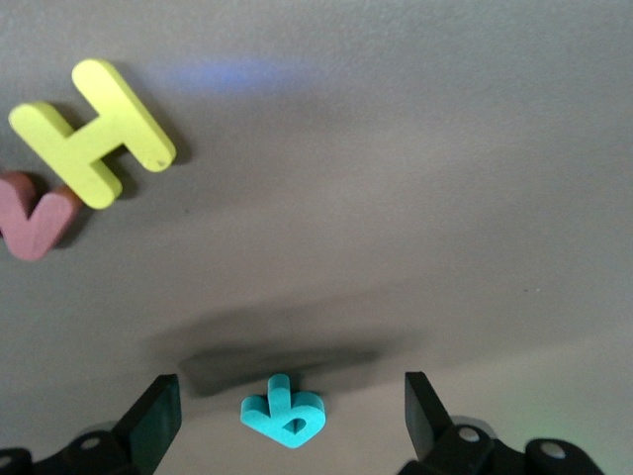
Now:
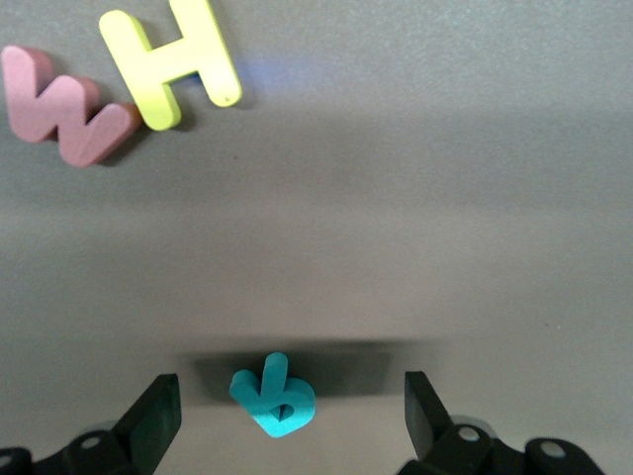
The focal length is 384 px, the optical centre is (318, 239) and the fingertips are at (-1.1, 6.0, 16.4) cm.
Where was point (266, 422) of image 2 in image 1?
[282, 437]
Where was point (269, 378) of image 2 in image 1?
[275, 400]
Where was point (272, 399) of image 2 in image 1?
[282, 416]
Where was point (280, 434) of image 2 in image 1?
[298, 444]
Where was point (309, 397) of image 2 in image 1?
[317, 407]
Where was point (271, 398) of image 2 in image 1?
[281, 416]
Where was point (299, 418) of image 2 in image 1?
[312, 427]
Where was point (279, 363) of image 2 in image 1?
[281, 384]
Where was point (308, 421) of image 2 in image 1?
[321, 427]
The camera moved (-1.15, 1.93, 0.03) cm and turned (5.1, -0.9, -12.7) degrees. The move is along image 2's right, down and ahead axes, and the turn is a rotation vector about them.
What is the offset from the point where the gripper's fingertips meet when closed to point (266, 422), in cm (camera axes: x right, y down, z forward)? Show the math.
Match in image 1: (282, 437)
Lens distortion: small
Without the rotation = (282, 437) rotated by (-5.1, 0.9, 12.7) degrees = (238, 469)
Shift in y = 469 - 422 = 47 px
Pixels from centre = 469 - 239 = 230 px
Depth = (focal length * move down - pixels from centre * move ahead) / shift = (384 * 1.93 - 230 * 0.03) / 47 = (741.12 - 6.9) / 47 = 734.22 / 47 = 15.6 cm
Right of the camera = (x - centre x) * depth / focal length = (266 - 318) * 15.6 / 384 = -2.1 cm
Down from the camera = (y - centre y) * depth / focal length = (422 - 239) * 15.6 / 384 = 7.4 cm
From the fingertips = (right, down, depth) - fingertips = (-2.1, 7.4, 15.6) - (-1.1, 6.0, 16.4) = (-1.0, 1.4, -0.8) cm
If I closed now, would that point be between the fingertips? maybe
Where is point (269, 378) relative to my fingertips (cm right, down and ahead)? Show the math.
Match in image 1: (275, 400)
Lens distortion: small
Without the rotation = (275, 400) rotated by (-5.1, 0.9, 12.7) degrees = (240, 428)
Shift in y = 428 - 378 = 50 px
Pixels from centre = 428 - 239 = 189 px
Depth = (focal length * move down - pixels from centre * move ahead) / shift = (384 * 1.93 - 189 * 0.03) / 50 = (741.12 - 5.67) / 50 = 735.45 / 50 = 14.7 cm
Right of the camera = (x - centre x) * depth / focal length = (269 - 318) * 14.7 / 384 = -1.9 cm
Down from the camera = (y - centre y) * depth / focal length = (378 - 239) * 14.7 / 384 = 5.3 cm
From the fingertips = (right, down, depth) - fingertips = (-1.9, 5.3, 14.7) - (-1.1, 6.0, 16.4) = (-0.8, -0.7, -1.7) cm
If I closed now, would that point be between the fingertips? yes
